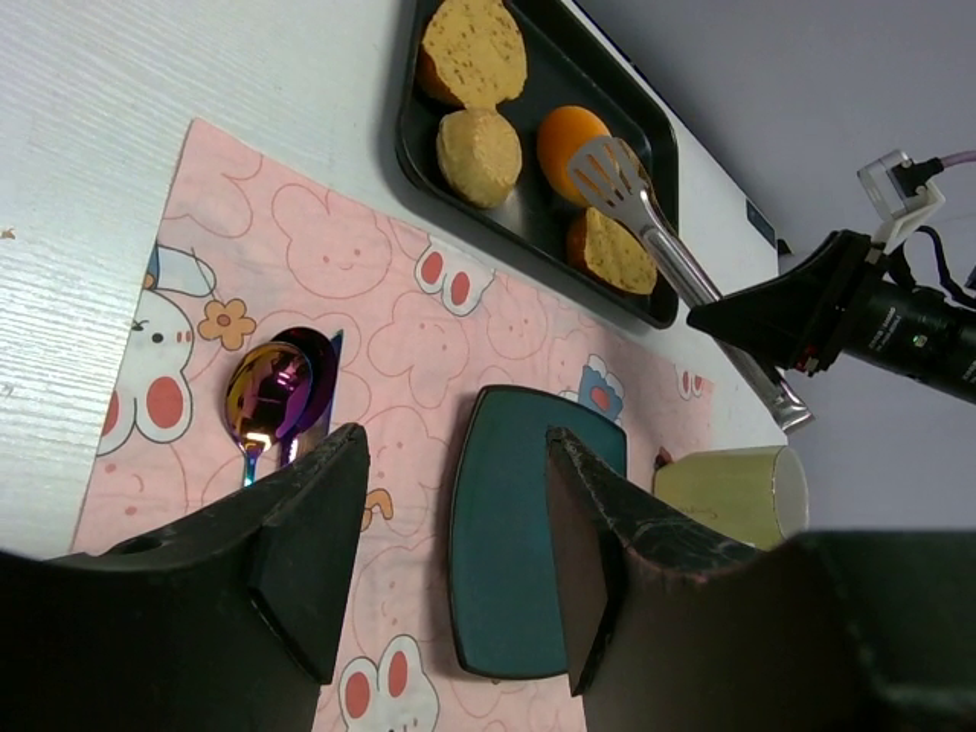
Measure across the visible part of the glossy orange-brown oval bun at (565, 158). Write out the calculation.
True size ≈ 6.9 cm
Edges: (556, 193), (580, 108)
Size in pixels = √((580 - 556)² + (193 - 108)²) = 88 px
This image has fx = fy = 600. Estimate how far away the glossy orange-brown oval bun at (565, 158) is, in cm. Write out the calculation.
Depth = focal length × true size / size in pixels = 600 × 6.9 / 88 = 47.0 cm
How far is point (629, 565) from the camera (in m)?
0.067
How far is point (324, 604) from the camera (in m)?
0.109
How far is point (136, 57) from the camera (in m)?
0.277
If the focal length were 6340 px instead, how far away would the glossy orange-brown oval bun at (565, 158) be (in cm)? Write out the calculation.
Depth = focal length × true size / size in pixels = 6340 × 6.9 / 88 = 497.1 cm
